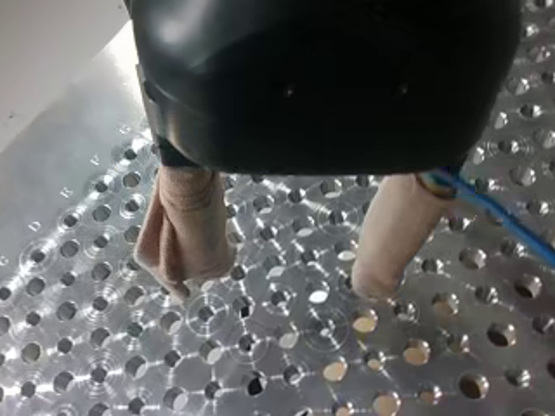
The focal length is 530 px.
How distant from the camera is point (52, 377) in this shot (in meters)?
0.196

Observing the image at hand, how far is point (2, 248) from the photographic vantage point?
230mm

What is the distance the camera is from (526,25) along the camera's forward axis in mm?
241

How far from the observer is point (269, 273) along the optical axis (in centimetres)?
20.2

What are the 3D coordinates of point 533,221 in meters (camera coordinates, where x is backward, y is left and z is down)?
(-0.194, -0.093, 0.005)

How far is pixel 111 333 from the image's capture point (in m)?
0.201

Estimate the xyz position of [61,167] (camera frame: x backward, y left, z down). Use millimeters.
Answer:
(-247, 102, -19)

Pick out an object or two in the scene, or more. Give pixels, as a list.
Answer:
- cable (535, 248)

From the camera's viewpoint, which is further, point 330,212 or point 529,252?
point 330,212

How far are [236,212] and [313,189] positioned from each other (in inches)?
1.30

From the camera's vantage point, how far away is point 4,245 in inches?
9.08

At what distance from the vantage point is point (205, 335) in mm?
194

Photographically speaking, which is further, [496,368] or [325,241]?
[325,241]

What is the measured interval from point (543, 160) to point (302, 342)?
116 mm

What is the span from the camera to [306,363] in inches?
7.20

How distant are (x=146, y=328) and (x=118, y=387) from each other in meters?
0.023

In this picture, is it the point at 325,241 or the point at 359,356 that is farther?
the point at 325,241

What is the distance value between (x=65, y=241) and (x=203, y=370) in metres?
0.087
